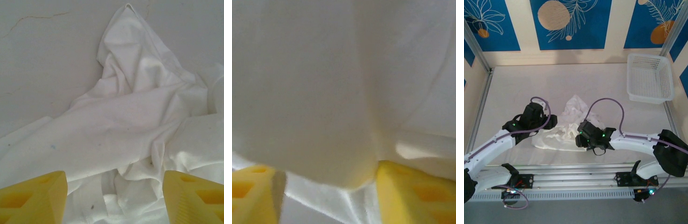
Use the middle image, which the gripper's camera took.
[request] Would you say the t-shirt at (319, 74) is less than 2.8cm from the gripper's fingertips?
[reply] No
